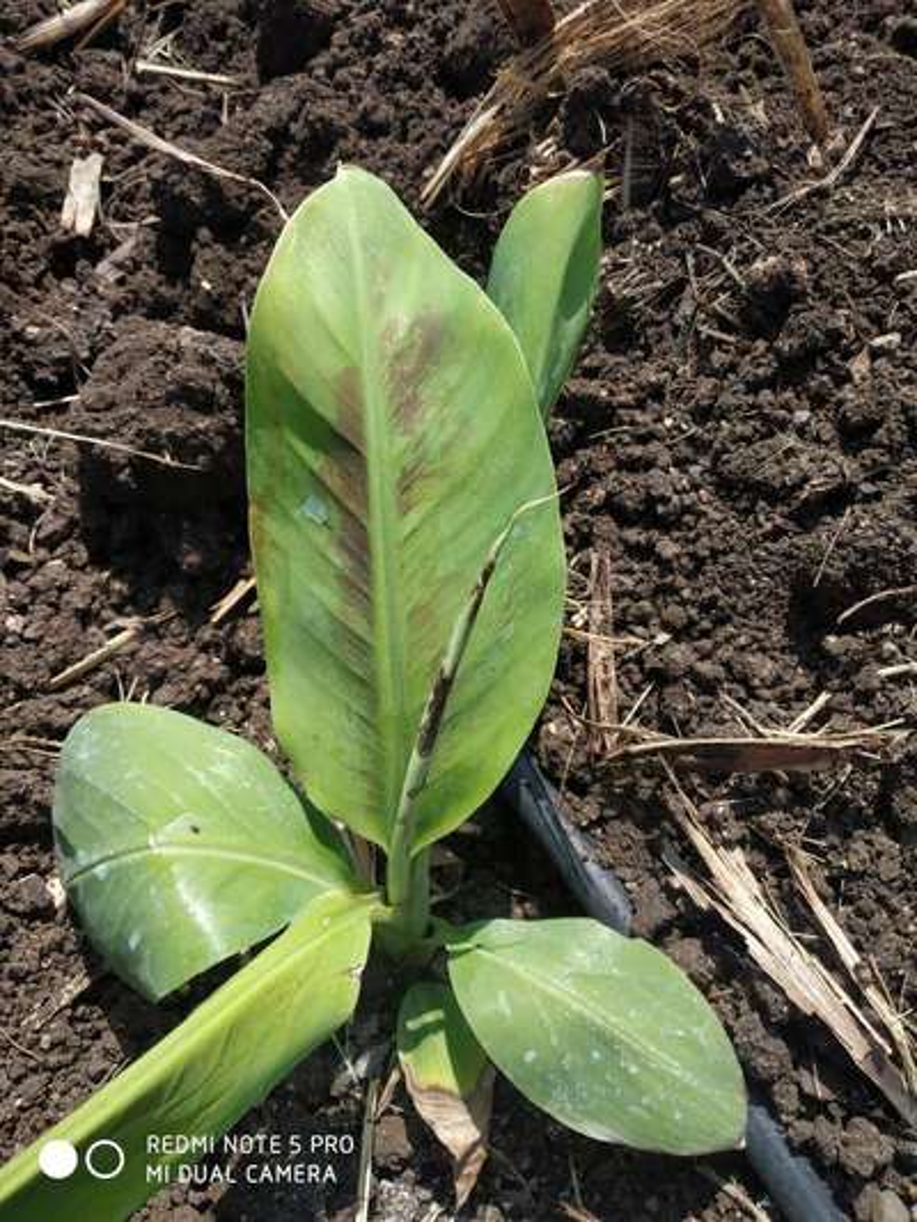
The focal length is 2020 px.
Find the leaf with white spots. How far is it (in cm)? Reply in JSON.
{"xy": [182, 844], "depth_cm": 56.9}
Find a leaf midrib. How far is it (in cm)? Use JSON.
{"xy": [379, 546], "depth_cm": 57.3}
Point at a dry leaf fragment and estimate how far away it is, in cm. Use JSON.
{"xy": [448, 1078], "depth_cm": 56.9}
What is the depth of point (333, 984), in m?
0.544
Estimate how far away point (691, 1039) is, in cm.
53.5
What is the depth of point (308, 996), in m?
0.540
